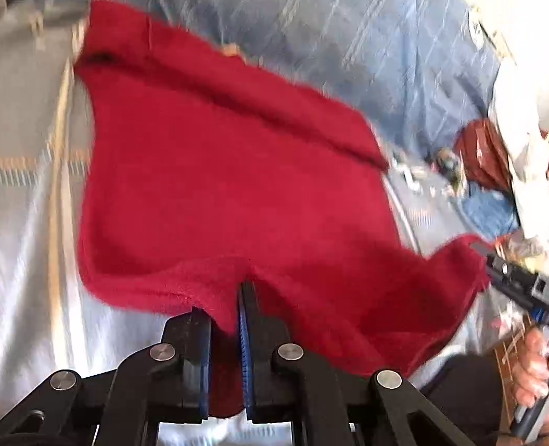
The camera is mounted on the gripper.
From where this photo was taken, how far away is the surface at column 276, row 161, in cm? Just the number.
29.7

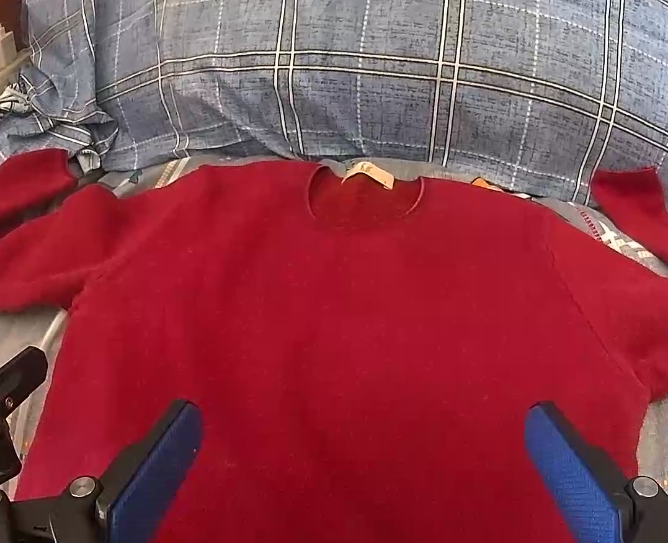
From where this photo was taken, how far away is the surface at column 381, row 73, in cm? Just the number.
30.3

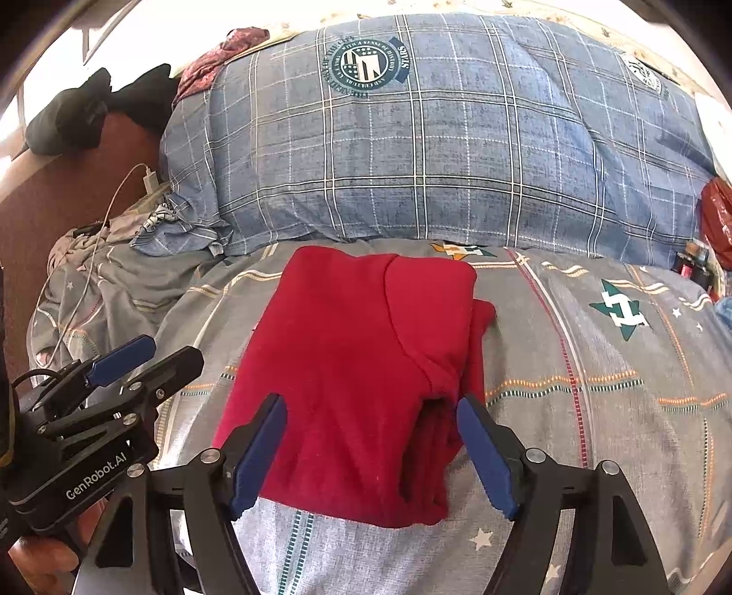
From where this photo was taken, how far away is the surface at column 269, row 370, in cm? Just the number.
18.3

